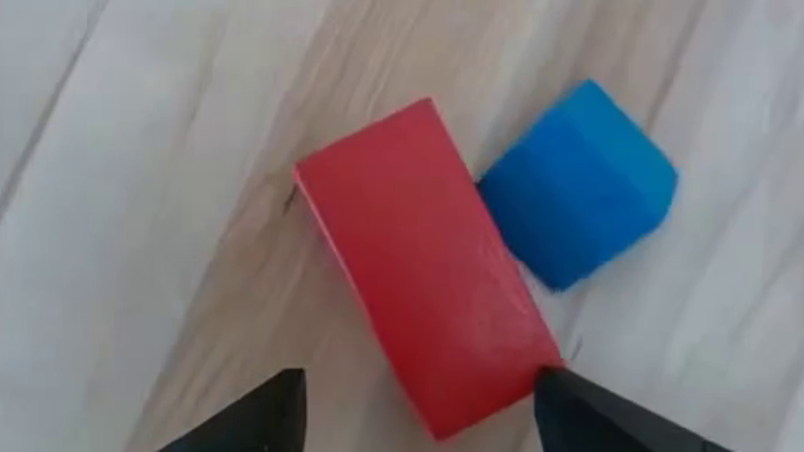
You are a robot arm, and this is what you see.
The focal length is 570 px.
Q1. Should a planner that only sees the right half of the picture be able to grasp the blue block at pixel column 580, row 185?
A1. Yes

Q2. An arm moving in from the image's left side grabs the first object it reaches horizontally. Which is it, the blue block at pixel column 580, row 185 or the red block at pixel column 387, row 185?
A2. The red block

